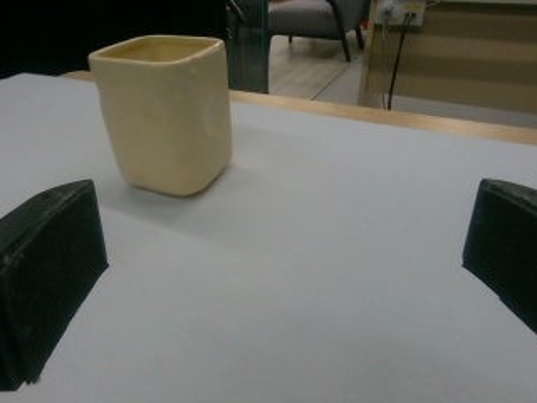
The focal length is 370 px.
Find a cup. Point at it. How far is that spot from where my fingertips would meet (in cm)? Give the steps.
Where the fingertips would meet: pixel (286, 222), depth ≈ 11.2 cm
Cup: pixel (160, 76), depth ≈ 24.3 cm
Ahead = object depth − fingertip depth = 24.3 − 11.2 = 13.1 cm
Right of the fingertips ≈ -7.4 cm
Down from the fingertips ≈ -9.0 cm
Total distance = √(ahead² + right² + down²) = √(13.1² + (-7.4)² + (-9.0)²) = 17.5 cm
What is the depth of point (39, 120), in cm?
45.8
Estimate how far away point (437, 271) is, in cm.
23.1
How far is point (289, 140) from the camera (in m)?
0.396
